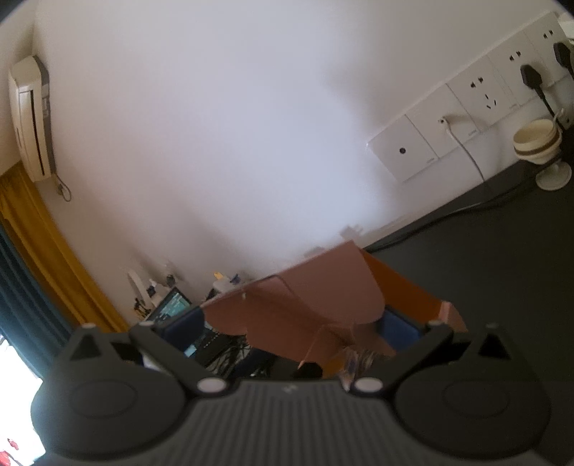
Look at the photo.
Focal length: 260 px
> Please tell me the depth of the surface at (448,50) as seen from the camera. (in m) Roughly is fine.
~0.24 m
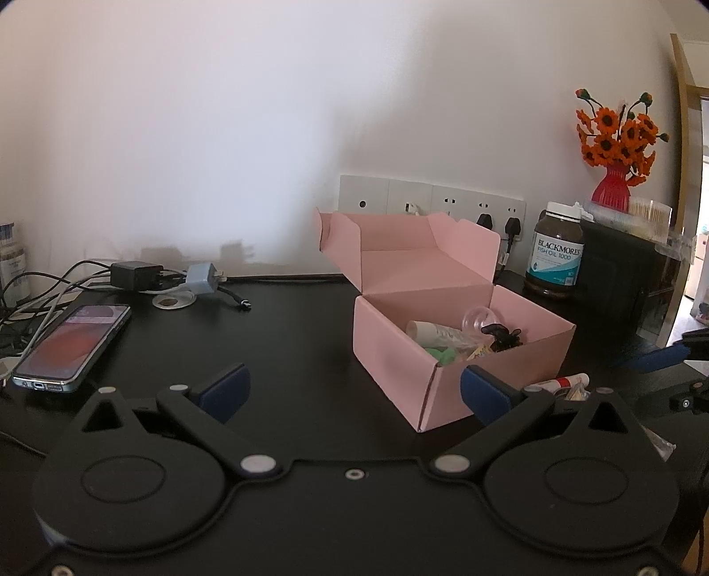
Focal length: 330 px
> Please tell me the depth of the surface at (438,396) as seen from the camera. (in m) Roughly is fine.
~0.20 m
